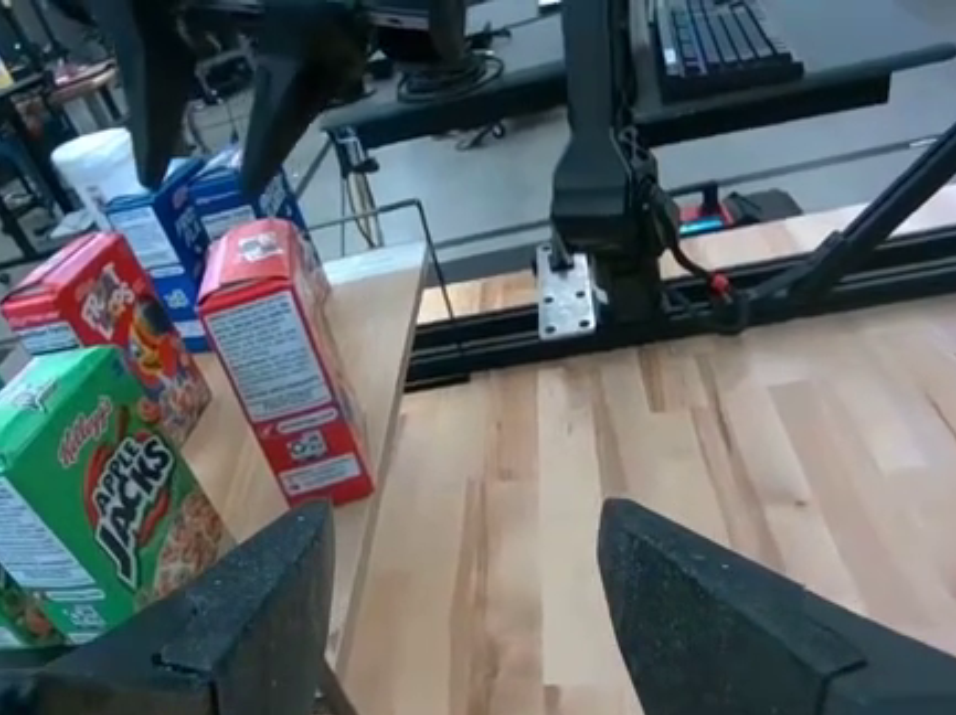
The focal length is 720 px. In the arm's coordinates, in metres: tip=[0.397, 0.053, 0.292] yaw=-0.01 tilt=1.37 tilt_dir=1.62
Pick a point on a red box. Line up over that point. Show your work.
Red box: pixel (80, 305)
Going straight down, the gripper lands: below the picture
Gap right in the picture ≈ -0.196 m
Gap up in the picture ≈ 0.261 m
Picture right, in the arm's axes = (cos(yaw), sin(yaw)) = (cos(-0.01), sin(-0.01)) = (1.000, -0.010)
Picture up, in the arm's axes = (-sin(yaw), cos(yaw)) = (0.010, 1.000)
Move = gap right * picture right + gap up * picture up = -0.196 * (1.000, -0.010) + 0.261 * (0.010, 1.000) = (-0.193, 0.263) m
Target = tip + move = (0.397, 0.053) + (-0.193, 0.263) = (0.204, 0.316) m
Length of the move = sqrt((-0.193)^2 + 0.263^2) = 0.326 m
Lined up already (within 0.02 m)? 0.326 >= 0.02, so no
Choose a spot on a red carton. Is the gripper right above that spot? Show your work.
Red carton: pixel (261, 287)
Going straight down, the gripper lands: below the picture
Gap right in the picture ≈ -0.075 m
Gap up in the picture ≈ 0.184 m
Picture right, in the arm's axes = (cos(yaw), sin(yaw)) = (cos(-0.01), sin(-0.01)) = (1.000, -0.010)
Picture up, in the arm's axes = (-sin(yaw), cos(yaw)) = (0.010, 1.000)
Move = gap right * picture right + gap up * picture up = -0.075 * (1.000, -0.010) + 0.184 * (0.010, 1.000) = (-0.073, 0.185) m
Target = tip + move = (0.397, 0.053) + (-0.073, 0.185) = (0.324, 0.238) m
Length of the move = sqrt((-0.073)^2 + 0.185^2) = 0.199 m
Lined up (within 0.02 m)? 0.199 >= 0.02, so no
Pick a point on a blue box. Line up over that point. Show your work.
Blue box: pixel (155, 219)
Going straight down, the gripper lands: below the picture
Gap right in the picture ≈ -0.185 m
Gap up in the picture ≈ 0.373 m
Picture right, in the arm's axes = (cos(yaw), sin(yaw)) = (cos(-0.01), sin(-0.01)) = (1.000, -0.010)
Picture up, in the arm's axes = (-sin(yaw), cos(yaw)) = (0.010, 1.000)
Move = gap right * picture right + gap up * picture up = -0.185 * (1.000, -0.010) + 0.373 * (0.010, 1.000) = (-0.181, 0.375) m
Target = tip + move = (0.397, 0.053) + (-0.181, 0.375) = (0.216, 0.428) m
Length of the move = sqrt((-0.181)^2 + 0.375^2) = 0.416 m
Lined up already (within 0.02 m)? 0.416 >= 0.02, so no
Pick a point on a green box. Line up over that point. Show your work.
Green box: pixel (67, 482)
Going straight down, the gripper lands: below the picture
Gap right in the picture ≈ -0.149 m
Gap up in the picture ≈ 0.118 m
Picture right, in the arm's axes = (cos(yaw), sin(yaw)) = (cos(-0.01), sin(-0.01)) = (1.000, -0.010)
Picture up, in the arm's axes = (-sin(yaw), cos(yaw)) = (0.010, 1.000)
Move = gap right * picture right + gap up * picture up = -0.149 * (1.000, -0.010) + 0.118 * (0.010, 1.000) = (-0.148, 0.119) m
Target = tip + move = (0.397, 0.053) + (-0.148, 0.119) = (0.249, 0.172) m
Length of the move = sqrt((-0.148)^2 + 0.119^2) = 0.190 m
Lined up already (within 0.02 m)? 0.190 >= 0.02, so no
